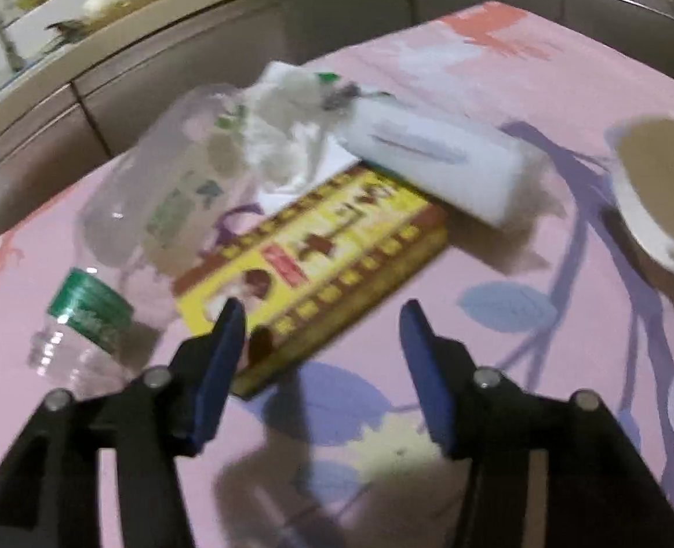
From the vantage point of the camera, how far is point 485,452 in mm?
61

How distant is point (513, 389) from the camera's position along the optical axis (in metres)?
0.08

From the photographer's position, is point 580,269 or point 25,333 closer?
point 580,269

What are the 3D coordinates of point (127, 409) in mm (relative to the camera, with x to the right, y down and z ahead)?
(-47, 33, 68)

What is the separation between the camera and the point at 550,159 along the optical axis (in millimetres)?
193

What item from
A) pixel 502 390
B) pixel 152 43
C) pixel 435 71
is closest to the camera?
pixel 502 390

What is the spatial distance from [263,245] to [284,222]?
15mm

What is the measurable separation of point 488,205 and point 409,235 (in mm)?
36

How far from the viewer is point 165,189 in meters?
0.16

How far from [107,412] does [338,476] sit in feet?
0.29

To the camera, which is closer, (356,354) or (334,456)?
(334,456)

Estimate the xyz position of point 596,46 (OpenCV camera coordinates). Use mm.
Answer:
(316, -253, 275)

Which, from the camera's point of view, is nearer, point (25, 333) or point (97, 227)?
point (97, 227)

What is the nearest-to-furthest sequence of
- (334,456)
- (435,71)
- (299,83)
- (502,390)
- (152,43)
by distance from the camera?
(502,390)
(334,456)
(299,83)
(435,71)
(152,43)

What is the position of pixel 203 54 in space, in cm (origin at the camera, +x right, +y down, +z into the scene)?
(-21.1, -34.0, 45.9)

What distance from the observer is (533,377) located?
0.13m

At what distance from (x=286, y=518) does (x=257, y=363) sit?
0.07m

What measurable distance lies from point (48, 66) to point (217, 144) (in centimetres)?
39.1

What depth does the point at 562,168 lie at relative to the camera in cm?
18.7

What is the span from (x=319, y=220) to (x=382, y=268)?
0.04 metres

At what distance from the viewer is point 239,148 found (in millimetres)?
195

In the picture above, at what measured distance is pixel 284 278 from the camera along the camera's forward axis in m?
0.15

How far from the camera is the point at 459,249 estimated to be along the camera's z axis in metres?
0.17
